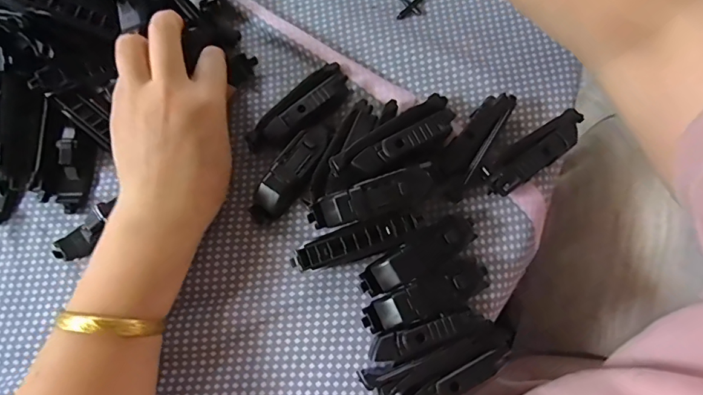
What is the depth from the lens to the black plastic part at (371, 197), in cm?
25.5
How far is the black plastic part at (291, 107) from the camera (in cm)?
29.5
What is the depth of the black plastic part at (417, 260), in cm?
26.8
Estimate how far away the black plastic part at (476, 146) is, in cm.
28.4
